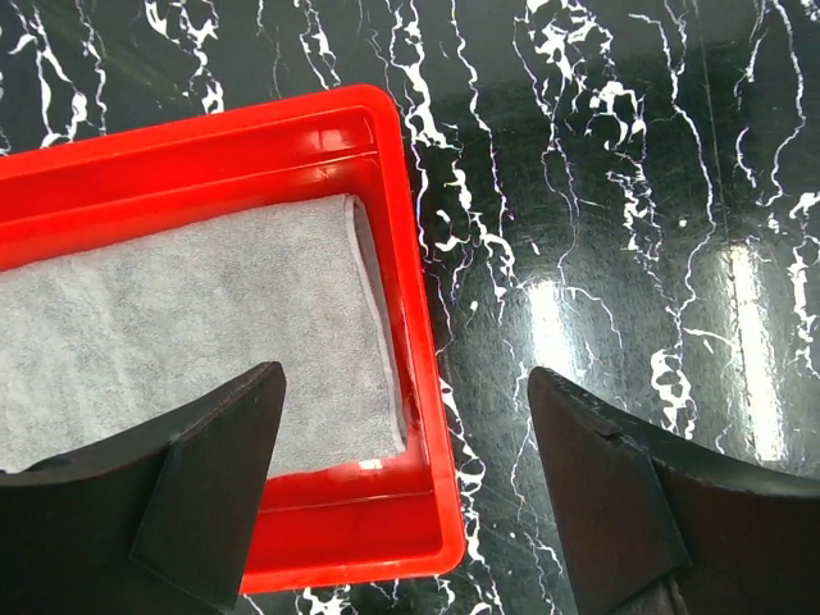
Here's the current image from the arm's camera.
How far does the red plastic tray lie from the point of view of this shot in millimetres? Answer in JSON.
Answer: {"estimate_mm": 345}
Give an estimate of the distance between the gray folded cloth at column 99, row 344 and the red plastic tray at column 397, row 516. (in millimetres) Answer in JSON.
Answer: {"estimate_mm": 248}
